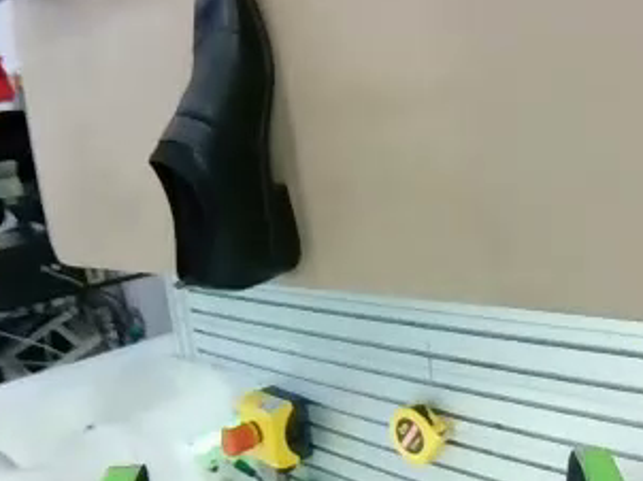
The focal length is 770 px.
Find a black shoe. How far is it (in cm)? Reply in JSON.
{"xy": [235, 228], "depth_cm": 59.0}
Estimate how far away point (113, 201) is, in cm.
88.7
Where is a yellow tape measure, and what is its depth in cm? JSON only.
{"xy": [420, 430], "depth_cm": 75.4}
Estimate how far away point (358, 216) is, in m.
0.577
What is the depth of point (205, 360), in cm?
109.8
